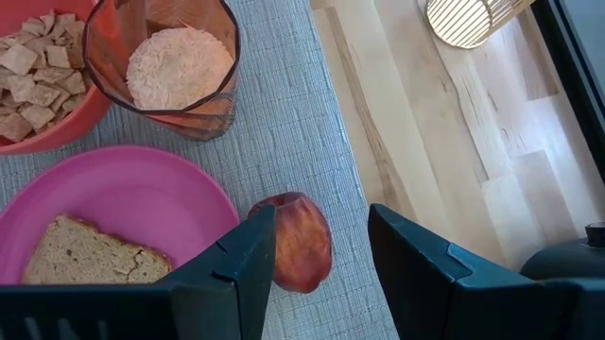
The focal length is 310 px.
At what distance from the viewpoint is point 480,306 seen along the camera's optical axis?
53 millimetres

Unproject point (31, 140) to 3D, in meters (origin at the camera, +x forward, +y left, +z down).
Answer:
(0.201, 0.177, -0.021)

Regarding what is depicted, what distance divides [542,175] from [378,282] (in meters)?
0.21

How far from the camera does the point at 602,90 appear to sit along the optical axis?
32.8 centimetres

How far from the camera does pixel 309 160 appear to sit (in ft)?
0.97

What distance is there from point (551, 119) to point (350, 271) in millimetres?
279

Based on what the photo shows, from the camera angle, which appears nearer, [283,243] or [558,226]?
[283,243]

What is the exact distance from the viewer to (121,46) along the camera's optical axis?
0.20 m

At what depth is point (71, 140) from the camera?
0.23m

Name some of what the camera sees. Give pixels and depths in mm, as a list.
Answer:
- glossy apple [301,240]: 229 mm
- cup [181,70]: 215 mm

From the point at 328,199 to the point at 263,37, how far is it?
17.6 cm

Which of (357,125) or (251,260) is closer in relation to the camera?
(251,260)

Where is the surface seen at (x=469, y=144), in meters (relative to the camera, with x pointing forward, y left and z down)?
(0.320, -0.176, -0.029)

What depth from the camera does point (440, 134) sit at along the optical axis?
31.7 centimetres

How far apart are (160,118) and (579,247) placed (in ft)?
1.16

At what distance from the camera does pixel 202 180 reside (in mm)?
263

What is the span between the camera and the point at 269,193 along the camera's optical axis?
0.29 m

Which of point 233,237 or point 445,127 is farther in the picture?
point 445,127
